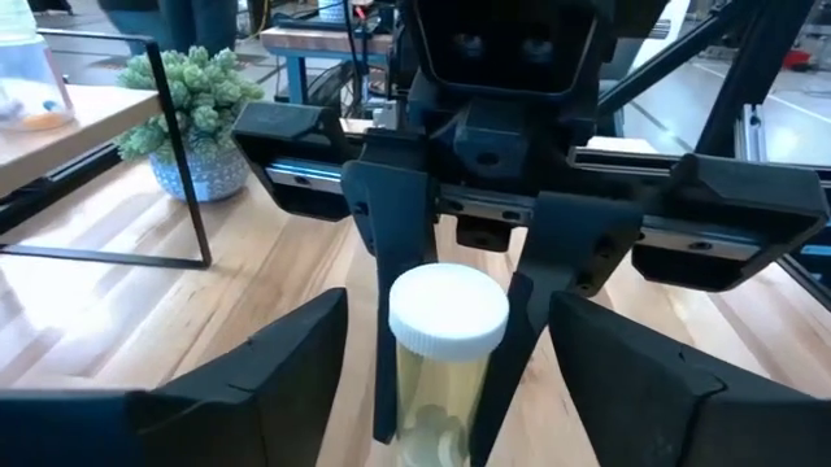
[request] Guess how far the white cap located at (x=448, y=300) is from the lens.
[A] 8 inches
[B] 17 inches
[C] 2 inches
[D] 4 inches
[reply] D
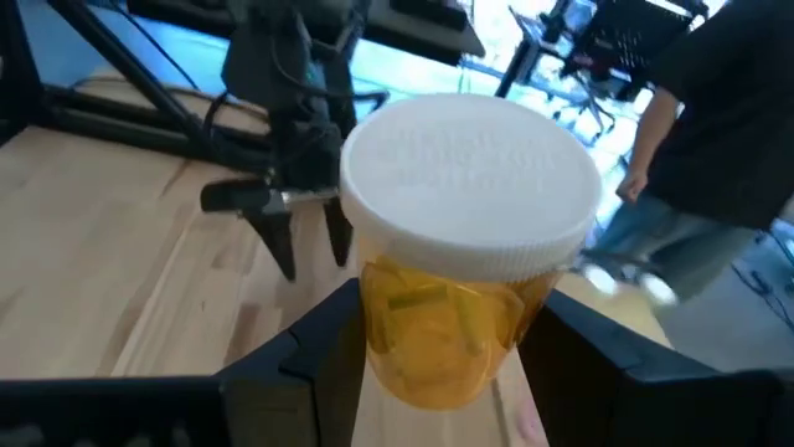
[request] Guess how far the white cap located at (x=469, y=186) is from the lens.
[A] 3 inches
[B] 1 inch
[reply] A
